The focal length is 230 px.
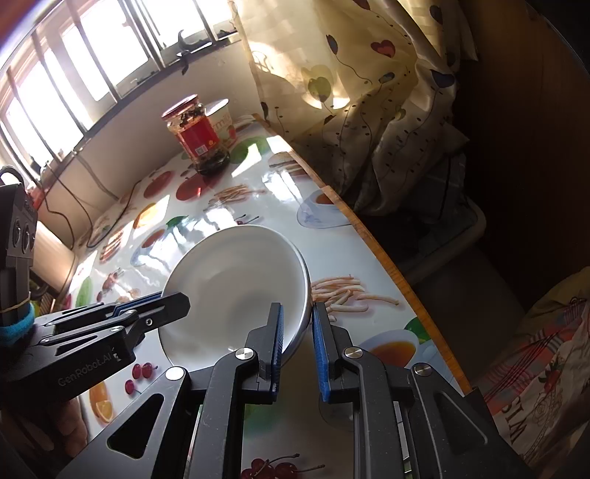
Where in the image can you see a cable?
(76, 199)

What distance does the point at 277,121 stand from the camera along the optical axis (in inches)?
17.29

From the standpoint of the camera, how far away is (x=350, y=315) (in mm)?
162

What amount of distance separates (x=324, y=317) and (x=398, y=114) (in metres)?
0.396

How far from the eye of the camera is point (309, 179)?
263mm

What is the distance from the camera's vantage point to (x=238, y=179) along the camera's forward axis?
1.031 ft

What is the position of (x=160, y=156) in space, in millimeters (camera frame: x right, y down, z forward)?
(-364, -255, 501)

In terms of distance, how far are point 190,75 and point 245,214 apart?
1.466 feet

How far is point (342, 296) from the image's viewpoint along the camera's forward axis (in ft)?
0.565

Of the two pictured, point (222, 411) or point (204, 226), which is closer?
point (222, 411)

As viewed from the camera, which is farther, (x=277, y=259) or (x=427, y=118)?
(x=427, y=118)

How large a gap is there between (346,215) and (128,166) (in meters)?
0.612

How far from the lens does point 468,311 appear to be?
1.964 ft

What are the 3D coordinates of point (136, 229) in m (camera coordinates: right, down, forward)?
(-0.292, -0.038, 0.344)

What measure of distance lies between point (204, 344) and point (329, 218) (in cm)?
15.9

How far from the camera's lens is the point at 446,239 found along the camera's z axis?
1.646 feet

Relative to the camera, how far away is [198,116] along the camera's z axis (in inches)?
10.80
